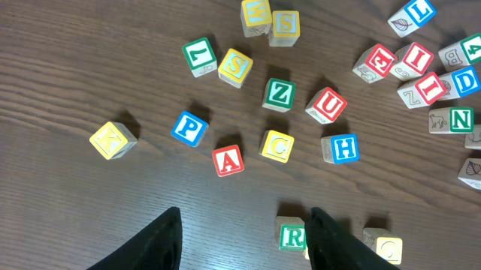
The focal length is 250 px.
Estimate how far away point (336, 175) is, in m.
0.303
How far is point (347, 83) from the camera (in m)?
0.306
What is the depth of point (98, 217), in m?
0.285
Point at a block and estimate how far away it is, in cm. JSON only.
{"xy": [228, 159], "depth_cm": 26.5}
